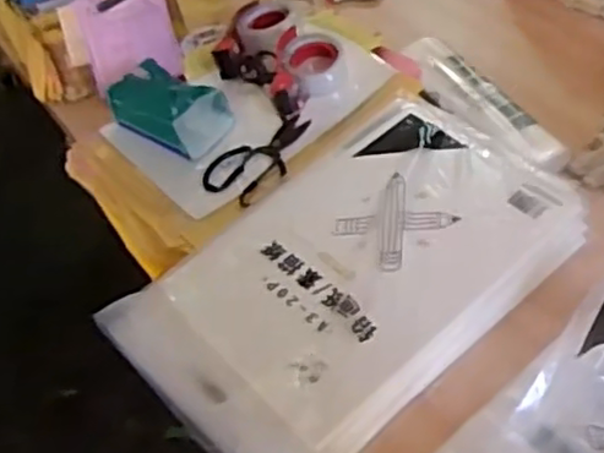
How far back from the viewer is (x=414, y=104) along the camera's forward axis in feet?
3.46

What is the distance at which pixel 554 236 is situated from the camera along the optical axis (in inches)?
34.69

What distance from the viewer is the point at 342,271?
2.903ft

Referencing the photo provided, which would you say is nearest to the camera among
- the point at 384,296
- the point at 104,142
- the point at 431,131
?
the point at 384,296

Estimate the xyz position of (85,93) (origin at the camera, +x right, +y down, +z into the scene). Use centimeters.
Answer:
(-31.1, -20.0, 123.1)

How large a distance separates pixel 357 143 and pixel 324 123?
10.7cm

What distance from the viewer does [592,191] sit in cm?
98.3

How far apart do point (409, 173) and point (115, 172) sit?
414 mm

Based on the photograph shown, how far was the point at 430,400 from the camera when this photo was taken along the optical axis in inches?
33.30

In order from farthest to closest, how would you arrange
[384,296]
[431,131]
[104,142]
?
[104,142] > [431,131] > [384,296]

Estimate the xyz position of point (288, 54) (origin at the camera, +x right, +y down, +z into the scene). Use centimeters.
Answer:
(-1.6, -24.9, 114.1)

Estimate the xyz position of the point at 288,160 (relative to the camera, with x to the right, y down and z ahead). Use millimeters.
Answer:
(-14, -89, 1073)

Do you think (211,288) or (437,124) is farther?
(437,124)

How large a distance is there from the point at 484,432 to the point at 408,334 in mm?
124

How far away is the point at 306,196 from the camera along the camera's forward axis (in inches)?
39.24

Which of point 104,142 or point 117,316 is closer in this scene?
point 117,316

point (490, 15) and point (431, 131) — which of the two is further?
point (490, 15)

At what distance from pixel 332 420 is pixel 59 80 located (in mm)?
697

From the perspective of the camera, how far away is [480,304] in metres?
0.84

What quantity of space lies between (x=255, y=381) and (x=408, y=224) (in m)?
0.24

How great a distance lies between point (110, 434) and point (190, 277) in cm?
94.2

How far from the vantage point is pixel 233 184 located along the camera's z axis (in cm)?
106.8

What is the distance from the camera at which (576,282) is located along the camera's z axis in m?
0.93
